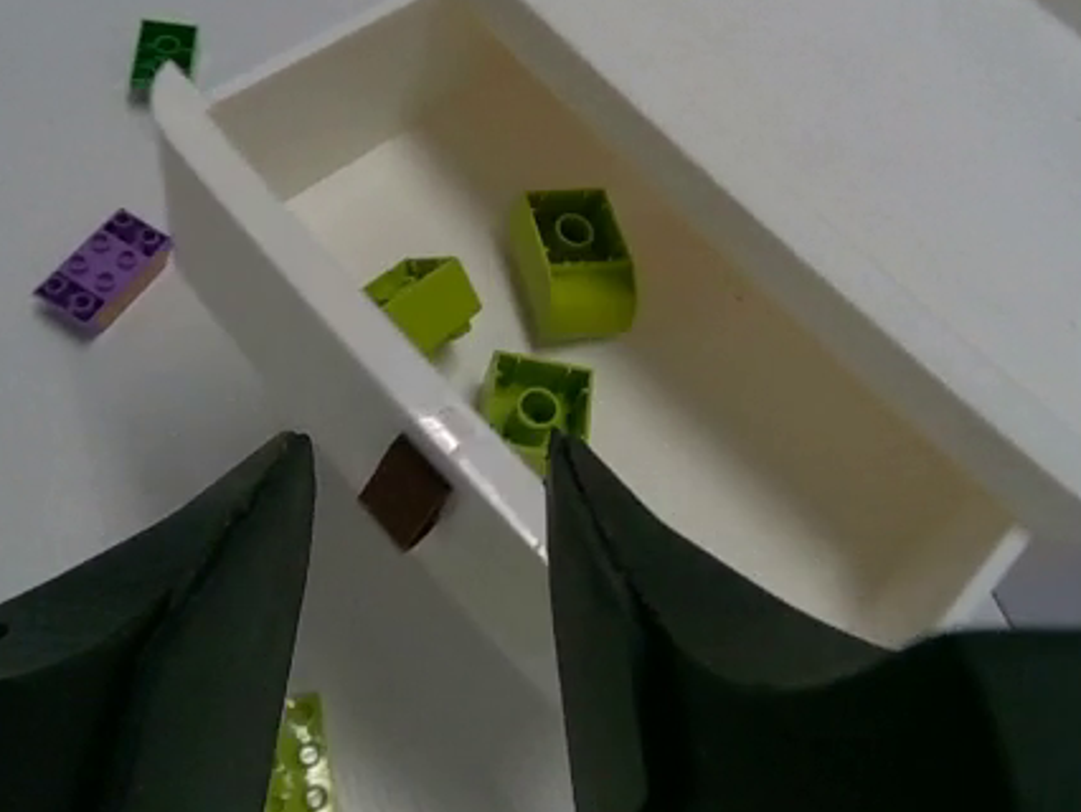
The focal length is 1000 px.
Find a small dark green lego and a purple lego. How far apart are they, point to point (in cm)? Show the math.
Small dark green lego: at (161, 41), depth ≈ 55.3 cm
Purple lego: at (123, 257), depth ≈ 48.1 cm
Difference in the image plane ≈ 12.7 cm
Depth difference = 55.3 - 48.1 = 7.2 cm
Distance = sqrt(difference in the image plane^2 + depth difference^2) = sqrt(12.7^2 + 7.2^2) = 14.6 cm
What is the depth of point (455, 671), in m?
0.43
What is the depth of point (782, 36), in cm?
32.0
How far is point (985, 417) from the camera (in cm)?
24.8
